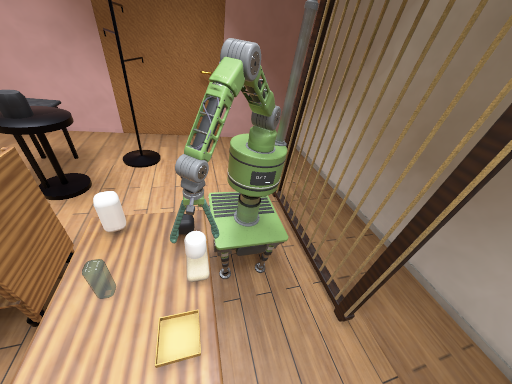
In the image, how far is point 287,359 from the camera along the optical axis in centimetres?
129.9

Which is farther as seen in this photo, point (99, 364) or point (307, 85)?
point (307, 85)

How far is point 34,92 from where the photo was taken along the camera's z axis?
2.843 meters

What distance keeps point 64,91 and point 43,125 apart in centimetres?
187.3

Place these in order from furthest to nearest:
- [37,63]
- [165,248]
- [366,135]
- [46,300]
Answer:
[37,63], [366,135], [46,300], [165,248]

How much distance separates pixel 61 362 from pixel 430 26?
3095 mm

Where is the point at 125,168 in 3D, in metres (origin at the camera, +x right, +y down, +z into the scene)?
(-1.727, -0.311, 2.662)

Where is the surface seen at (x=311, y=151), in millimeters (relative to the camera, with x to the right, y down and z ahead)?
(990, -723, 3589)

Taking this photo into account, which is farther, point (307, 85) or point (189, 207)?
point (307, 85)

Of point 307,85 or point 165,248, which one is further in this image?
point 307,85

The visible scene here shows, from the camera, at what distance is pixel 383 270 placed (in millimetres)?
1141

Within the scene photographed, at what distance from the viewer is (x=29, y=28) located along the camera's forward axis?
2.472 meters

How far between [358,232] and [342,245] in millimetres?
355

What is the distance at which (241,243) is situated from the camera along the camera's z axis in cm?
133.8

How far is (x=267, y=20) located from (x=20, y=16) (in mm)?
3091

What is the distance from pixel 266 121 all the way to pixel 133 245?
2.808 ft

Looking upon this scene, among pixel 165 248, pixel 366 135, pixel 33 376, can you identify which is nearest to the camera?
pixel 33 376

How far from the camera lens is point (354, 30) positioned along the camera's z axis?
2.561m

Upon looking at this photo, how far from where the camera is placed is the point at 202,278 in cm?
81.0

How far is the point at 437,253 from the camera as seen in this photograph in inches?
70.62

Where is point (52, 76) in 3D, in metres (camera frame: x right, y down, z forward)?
(-2.824, -1.603, 2.791)

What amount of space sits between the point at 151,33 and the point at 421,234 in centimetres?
374.8

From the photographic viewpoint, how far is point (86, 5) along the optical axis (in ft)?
8.139
